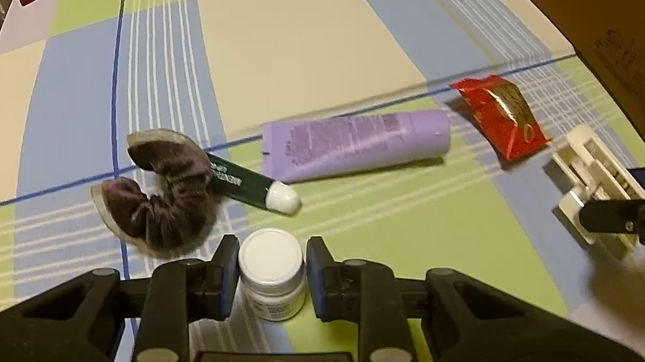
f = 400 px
> When a scanner sweeps this picture from top to bottom, does it reach the white cap at 284,199 earlier than the red candy wrapper?
no
> To check whether a tray fits between them, you run a ruler from the red candy wrapper toward the lilac tube. Which way in the picture does it point, right or left?
left
> Answer true or false: the red candy wrapper is to the right of the white cap at 284,199.
true
> If you slide a sheet of paper up over the printed photo from its bottom edge, which of the white cap at 284,199 or the red candy wrapper gets hidden first?
the white cap
